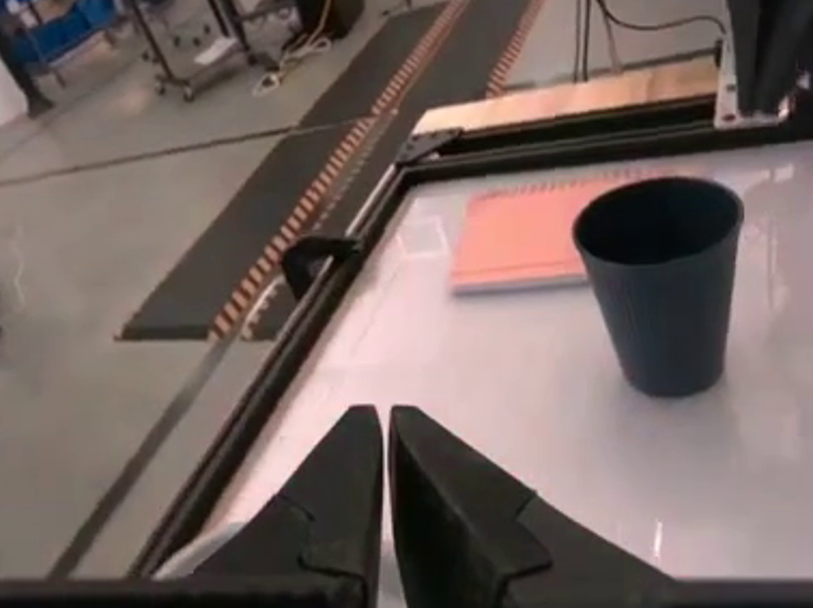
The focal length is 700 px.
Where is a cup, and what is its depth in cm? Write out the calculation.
Location: (654, 230)
Endpoints: (637, 387), (663, 178)
Span in pixels = √((663 - 637)² + (387 - 178)²) = 211 px
True span ≈ 12.0 cm
Distance = focal length × true span / span in pixels = 700 × 12.0 / 211 = 39.8 cm
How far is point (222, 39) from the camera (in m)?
4.507
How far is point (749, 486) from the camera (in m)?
0.347
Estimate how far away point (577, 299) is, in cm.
49.8
